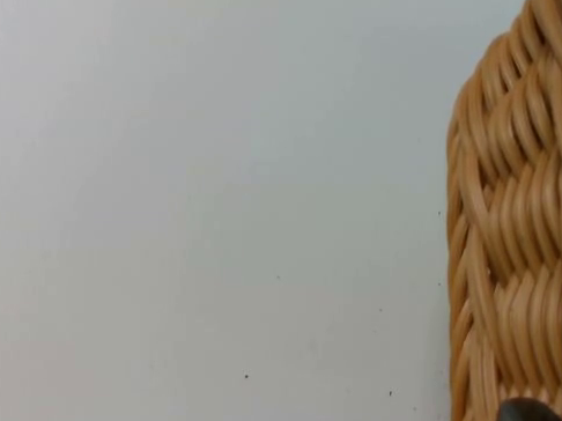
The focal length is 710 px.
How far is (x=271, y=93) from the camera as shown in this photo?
270 mm

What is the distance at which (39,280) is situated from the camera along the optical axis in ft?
0.72

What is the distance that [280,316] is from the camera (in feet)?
0.81

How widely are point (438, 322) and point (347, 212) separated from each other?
56 millimetres

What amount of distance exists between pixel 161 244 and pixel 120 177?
2.6 centimetres

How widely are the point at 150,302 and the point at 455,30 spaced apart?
0.594 feet

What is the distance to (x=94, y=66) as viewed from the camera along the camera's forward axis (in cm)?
24.5

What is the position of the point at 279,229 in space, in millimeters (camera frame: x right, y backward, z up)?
(-1, -257, -7)

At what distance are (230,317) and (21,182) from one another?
0.08m

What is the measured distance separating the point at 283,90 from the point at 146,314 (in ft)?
0.33

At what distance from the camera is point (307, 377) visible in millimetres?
246

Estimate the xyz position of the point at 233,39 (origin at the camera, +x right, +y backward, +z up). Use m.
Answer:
(-0.018, -0.269, 0.063)

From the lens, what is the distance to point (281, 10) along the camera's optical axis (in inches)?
11.04

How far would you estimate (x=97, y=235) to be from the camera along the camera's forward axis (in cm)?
23.1

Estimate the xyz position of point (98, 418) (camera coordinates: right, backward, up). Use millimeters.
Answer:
(-55, -217, -63)

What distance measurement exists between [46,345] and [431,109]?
177mm

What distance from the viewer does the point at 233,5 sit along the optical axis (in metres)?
0.27

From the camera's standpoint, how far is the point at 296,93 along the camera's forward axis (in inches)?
10.79
